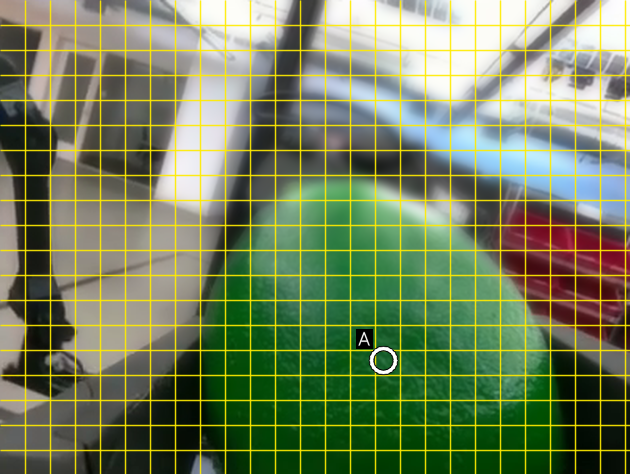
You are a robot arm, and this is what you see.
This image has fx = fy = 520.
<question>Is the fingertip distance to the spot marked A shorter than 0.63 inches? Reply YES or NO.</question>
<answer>NO.</answer>
